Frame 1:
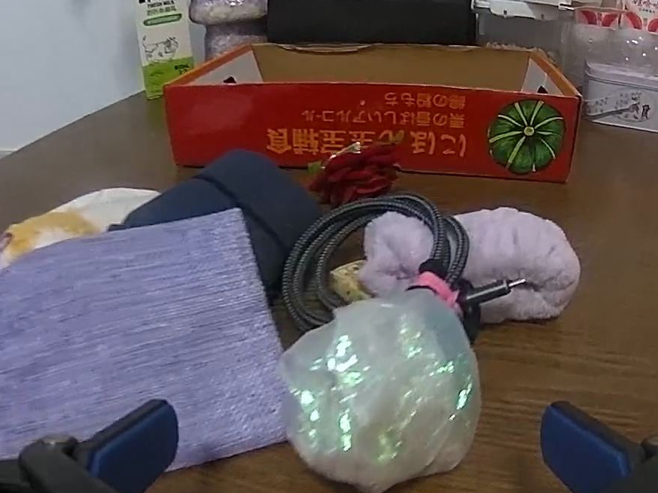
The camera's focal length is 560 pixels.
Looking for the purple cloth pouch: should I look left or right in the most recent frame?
left
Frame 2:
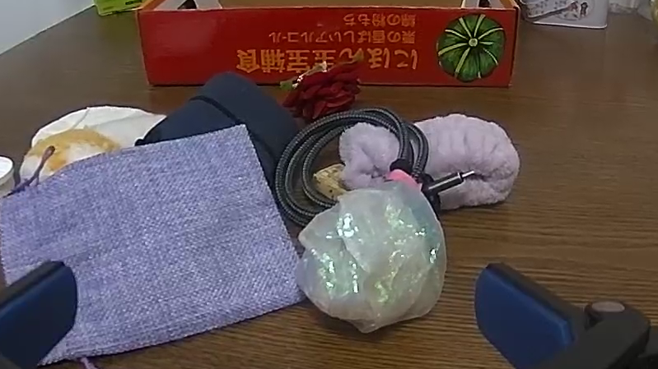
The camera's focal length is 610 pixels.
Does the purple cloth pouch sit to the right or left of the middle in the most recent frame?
left
